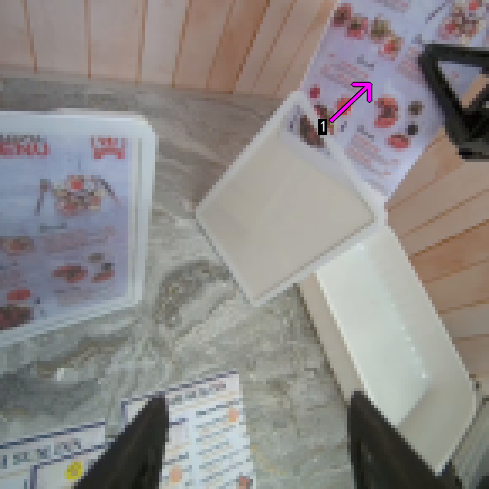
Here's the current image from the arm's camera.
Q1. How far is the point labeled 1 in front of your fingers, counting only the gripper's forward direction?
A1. 23.5 centimeters

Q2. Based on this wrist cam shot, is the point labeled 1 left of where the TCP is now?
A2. no

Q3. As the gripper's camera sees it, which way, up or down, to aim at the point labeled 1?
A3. up

